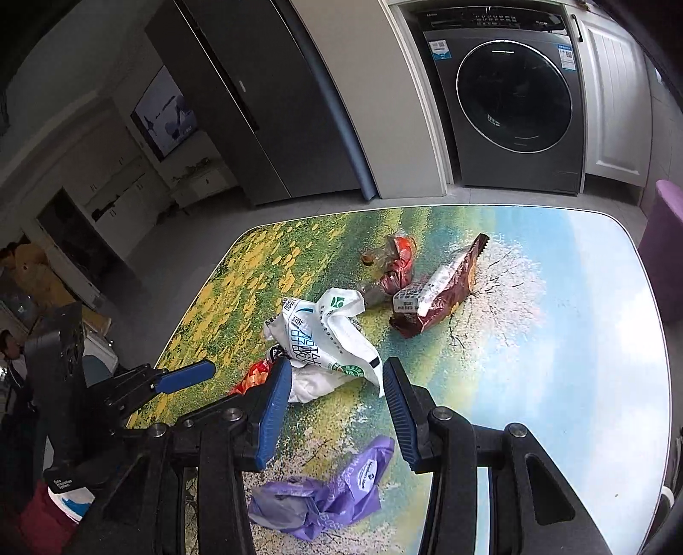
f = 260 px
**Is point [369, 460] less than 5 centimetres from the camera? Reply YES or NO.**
NO

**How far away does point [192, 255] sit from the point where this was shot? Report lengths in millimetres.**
1817

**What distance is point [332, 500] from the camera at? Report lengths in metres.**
0.113

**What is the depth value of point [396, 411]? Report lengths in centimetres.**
9.1

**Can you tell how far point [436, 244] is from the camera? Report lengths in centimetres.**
24.5

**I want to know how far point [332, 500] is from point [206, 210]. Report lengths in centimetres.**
289.7

